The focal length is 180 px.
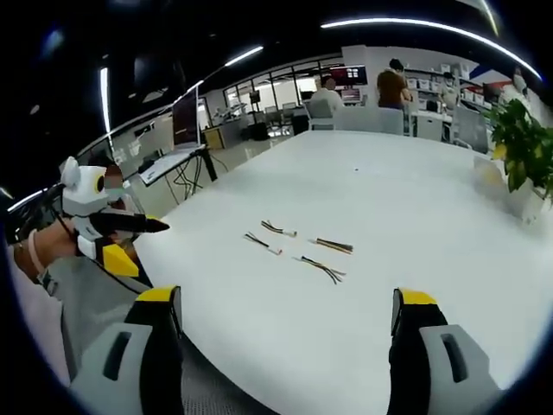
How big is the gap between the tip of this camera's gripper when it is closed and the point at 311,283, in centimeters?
13.9

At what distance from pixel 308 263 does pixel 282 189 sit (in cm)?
27.2

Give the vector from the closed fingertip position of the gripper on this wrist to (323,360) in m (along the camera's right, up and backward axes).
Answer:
(0.036, -0.119, -0.026)

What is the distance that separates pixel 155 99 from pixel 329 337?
22.140 feet

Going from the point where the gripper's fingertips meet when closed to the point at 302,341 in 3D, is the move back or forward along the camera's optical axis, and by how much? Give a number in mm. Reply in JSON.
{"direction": "forward", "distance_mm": 53}

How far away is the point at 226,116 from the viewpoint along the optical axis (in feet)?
15.983

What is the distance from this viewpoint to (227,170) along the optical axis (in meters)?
3.158

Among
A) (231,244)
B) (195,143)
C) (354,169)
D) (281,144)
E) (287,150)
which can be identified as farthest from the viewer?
(281,144)

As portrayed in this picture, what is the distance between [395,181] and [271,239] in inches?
14.68

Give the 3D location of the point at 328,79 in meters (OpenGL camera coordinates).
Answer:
(0.624, 1.791, -1.965)

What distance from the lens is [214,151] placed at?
4854 millimetres

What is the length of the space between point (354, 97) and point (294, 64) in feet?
11.295

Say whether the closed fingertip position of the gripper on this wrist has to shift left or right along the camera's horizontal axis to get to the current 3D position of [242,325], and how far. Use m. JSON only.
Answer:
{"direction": "left", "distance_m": 0.068}

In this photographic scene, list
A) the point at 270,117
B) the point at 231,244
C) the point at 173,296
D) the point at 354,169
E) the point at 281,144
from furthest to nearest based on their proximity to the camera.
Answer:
the point at 270,117, the point at 281,144, the point at 354,169, the point at 231,244, the point at 173,296

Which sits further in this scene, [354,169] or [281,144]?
[281,144]

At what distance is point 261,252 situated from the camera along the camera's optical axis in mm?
327

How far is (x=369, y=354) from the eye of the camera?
0.143 metres

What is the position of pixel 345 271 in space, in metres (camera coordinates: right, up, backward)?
(0.095, -0.094, -0.257)

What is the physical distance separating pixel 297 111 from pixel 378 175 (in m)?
4.563

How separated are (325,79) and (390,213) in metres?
2.458

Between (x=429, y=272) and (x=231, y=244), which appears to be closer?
(x=429, y=272)

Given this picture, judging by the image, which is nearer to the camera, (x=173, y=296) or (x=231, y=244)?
(x=173, y=296)

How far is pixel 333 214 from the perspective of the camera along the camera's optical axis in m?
0.374

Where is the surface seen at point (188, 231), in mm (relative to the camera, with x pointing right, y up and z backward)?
(-247, -56, -430)

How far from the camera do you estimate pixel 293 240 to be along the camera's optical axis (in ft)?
1.098

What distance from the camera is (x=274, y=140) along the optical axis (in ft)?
14.508

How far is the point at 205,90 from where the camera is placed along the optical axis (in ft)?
16.732
